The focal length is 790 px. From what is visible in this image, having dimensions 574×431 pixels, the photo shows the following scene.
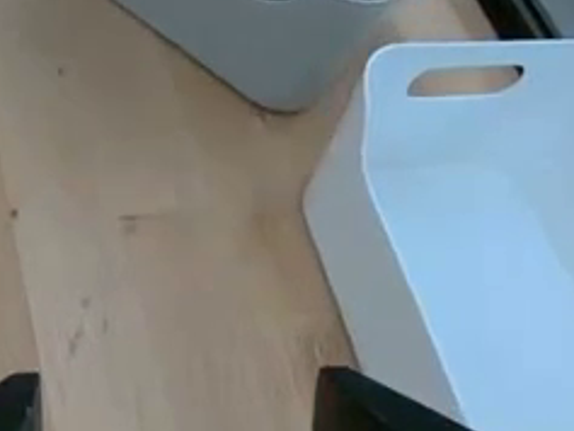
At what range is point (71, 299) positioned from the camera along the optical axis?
30.7 centimetres

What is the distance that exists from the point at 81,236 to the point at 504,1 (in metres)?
0.297

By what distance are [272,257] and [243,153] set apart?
57 millimetres

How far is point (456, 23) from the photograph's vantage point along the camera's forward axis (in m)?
0.494

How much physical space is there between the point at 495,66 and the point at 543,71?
20mm

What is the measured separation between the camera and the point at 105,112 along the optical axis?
1.196 ft

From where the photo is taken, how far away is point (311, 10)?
0.349 meters

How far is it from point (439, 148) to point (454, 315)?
3.19 inches

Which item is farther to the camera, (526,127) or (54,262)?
(526,127)

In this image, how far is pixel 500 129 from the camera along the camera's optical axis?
401 mm

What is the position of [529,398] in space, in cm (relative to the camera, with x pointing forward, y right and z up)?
(36.4, 10.0, -7.9)

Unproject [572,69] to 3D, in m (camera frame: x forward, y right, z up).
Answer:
(0.380, 0.119, 0.062)

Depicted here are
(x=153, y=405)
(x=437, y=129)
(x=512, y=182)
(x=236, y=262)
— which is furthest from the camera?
(x=512, y=182)

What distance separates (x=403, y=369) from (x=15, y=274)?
15.5 centimetres

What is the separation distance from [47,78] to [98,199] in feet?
0.232

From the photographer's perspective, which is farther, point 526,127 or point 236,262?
point 526,127

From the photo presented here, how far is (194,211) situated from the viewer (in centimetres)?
35.3

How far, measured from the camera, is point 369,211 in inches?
12.69

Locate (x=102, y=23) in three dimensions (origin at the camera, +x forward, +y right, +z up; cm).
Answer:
(39.4, -9.4, 9.8)

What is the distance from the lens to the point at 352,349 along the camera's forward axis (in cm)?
34.6

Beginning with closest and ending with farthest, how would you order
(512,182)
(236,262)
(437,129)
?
(236,262), (437,129), (512,182)

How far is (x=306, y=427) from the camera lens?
1.045ft

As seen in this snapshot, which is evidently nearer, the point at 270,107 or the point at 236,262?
the point at 236,262
